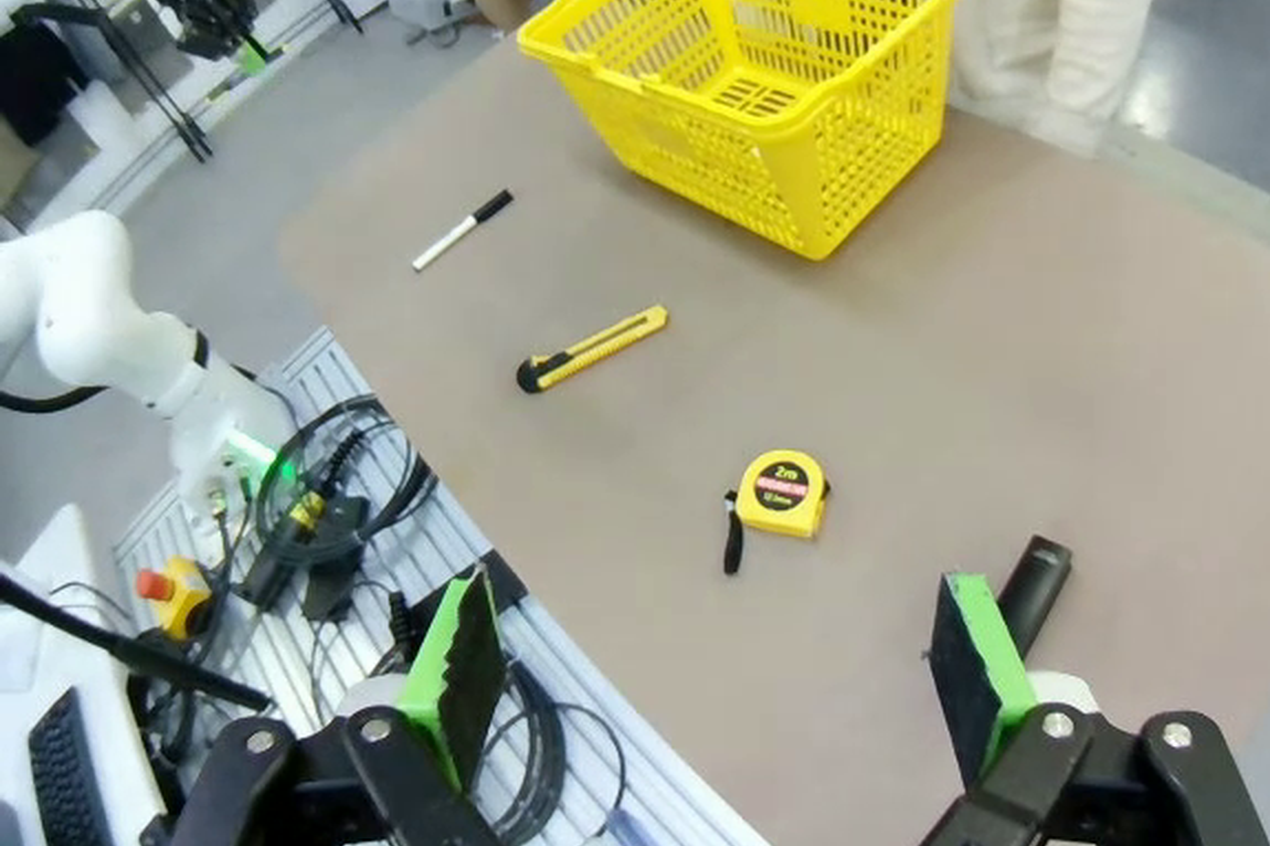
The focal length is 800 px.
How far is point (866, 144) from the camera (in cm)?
61.1
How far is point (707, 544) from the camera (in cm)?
56.2
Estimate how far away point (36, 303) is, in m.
0.62
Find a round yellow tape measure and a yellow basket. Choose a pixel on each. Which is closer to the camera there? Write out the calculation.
Round yellow tape measure: pixel (782, 491), depth ≈ 54.6 cm
Yellow basket: pixel (754, 60), depth ≈ 85.6 cm
Comparison: 54.6 < 85.6
Answer: round yellow tape measure
